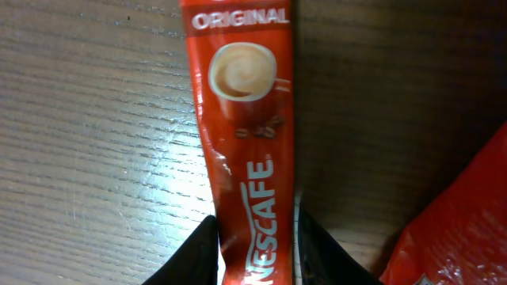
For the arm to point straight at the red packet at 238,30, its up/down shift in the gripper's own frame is 7 centimeters up.
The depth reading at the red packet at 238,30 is 7 centimeters.
